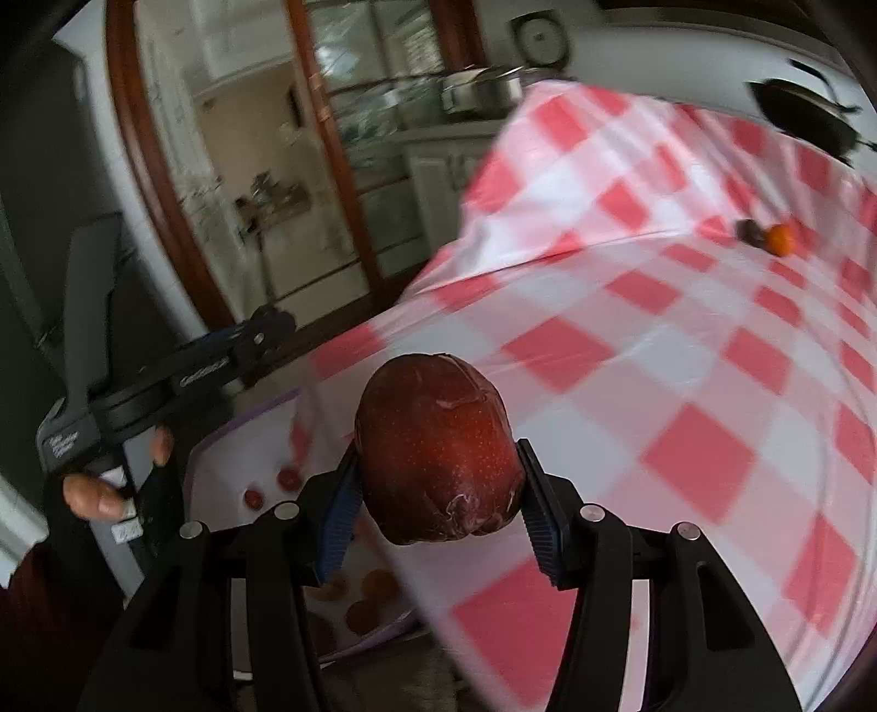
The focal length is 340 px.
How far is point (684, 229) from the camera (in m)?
0.310
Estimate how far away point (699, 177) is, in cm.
29.0
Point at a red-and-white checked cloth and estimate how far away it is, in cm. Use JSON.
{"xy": [689, 374], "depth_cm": 17.1}
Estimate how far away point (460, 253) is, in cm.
28.5
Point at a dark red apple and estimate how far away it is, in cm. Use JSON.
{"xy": [443, 475], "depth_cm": 8.6}
